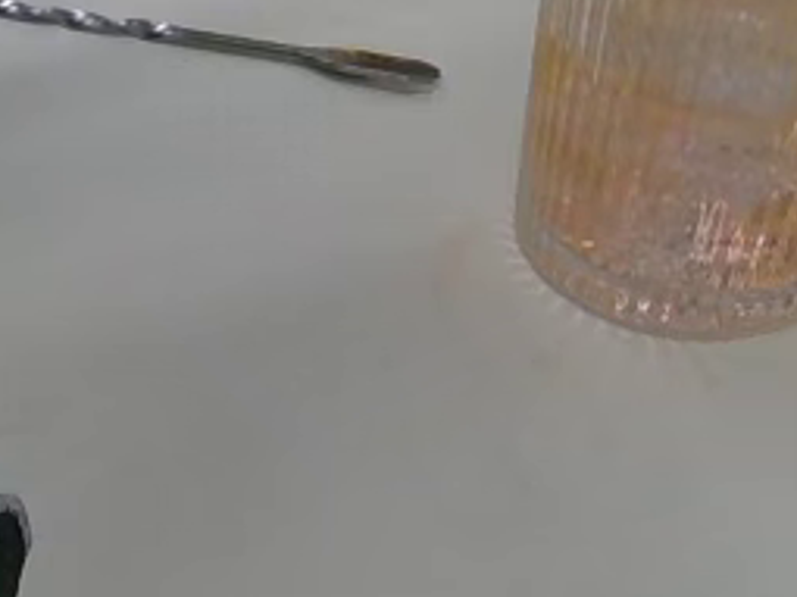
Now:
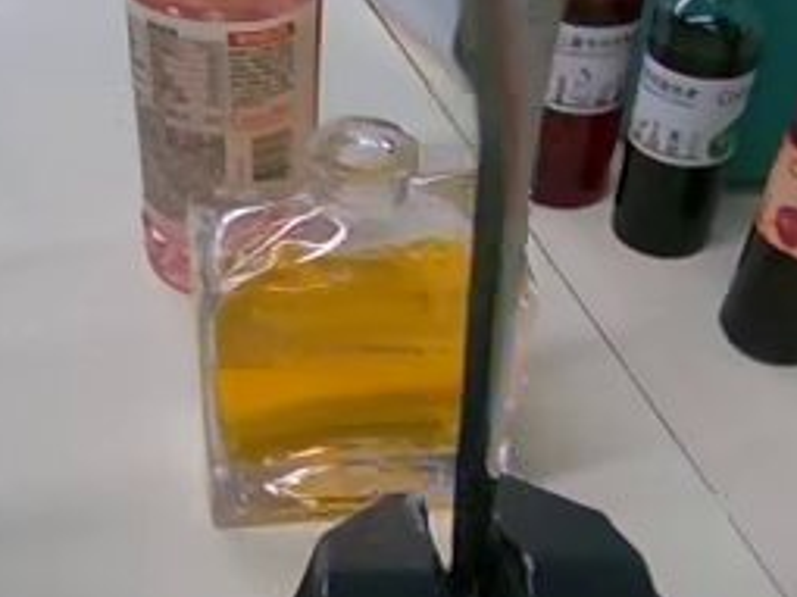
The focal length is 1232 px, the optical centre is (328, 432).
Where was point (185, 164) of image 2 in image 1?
out of view
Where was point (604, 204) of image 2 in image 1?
out of view
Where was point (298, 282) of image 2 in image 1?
out of view
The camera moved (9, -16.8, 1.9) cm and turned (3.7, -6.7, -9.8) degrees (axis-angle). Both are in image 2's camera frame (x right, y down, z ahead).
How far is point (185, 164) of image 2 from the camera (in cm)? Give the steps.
Match in image 1: out of view, so can't triangulate
Depth by eye ≈ 40.3 cm
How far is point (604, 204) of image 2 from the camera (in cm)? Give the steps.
Match in image 1: out of view, so can't triangulate
Depth by eye ≈ 49.1 cm
